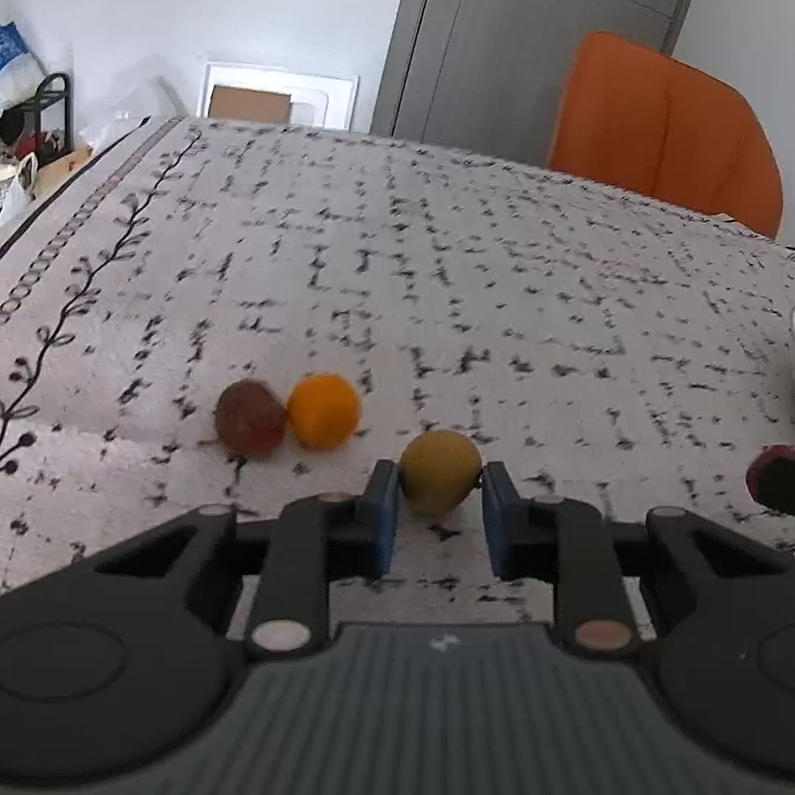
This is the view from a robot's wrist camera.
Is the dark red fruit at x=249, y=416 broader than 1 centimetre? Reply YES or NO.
YES
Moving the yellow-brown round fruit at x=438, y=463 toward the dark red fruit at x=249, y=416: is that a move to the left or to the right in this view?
left
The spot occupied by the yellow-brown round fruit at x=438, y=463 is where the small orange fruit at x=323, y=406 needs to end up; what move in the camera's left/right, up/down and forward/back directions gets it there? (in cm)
4 centimetres to the right; 1 centimetre down; 3 centimetres back
